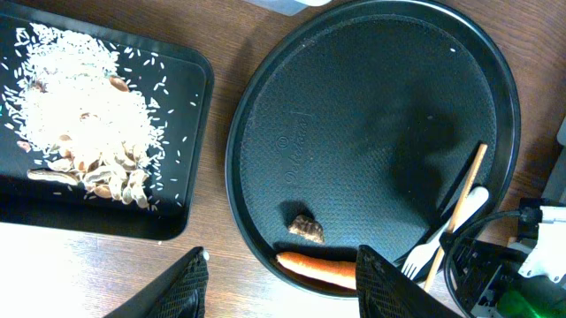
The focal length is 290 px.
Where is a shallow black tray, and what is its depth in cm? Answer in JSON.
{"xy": [380, 93], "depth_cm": 32.5}
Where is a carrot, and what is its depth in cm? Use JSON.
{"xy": [332, 272], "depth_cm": 34.7}
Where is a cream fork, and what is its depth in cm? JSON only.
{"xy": [421, 254], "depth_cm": 38.9}
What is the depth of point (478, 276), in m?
0.285
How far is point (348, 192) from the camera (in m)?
0.351
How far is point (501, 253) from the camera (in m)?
0.284
